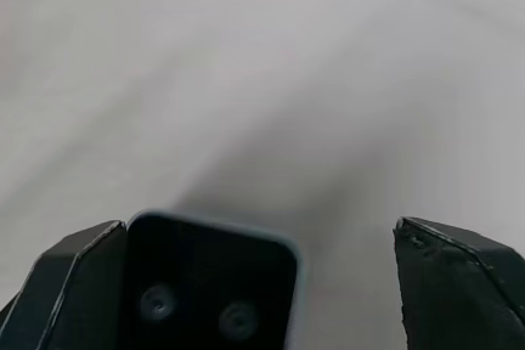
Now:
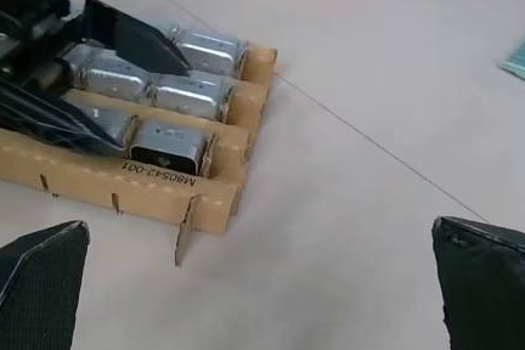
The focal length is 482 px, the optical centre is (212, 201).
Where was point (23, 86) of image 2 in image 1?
out of view
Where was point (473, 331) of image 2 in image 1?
on the gripper
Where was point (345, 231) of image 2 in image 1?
[157, 49]
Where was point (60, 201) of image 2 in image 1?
out of view
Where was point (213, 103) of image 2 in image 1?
out of view
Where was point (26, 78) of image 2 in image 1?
out of view
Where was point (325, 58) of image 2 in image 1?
out of view
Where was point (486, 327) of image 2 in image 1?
on the gripper
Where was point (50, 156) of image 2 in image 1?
out of view
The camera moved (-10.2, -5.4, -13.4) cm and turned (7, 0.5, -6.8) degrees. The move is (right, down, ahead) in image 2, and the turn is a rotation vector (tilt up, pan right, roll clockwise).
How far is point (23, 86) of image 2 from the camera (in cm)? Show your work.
Match in image 1: out of view, so can't triangulate
Depth by eye ≈ 24.7 cm
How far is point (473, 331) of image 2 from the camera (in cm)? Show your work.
Match in image 1: it moves with the camera, so can't triangulate
Depth by eye ≈ 8.3 cm
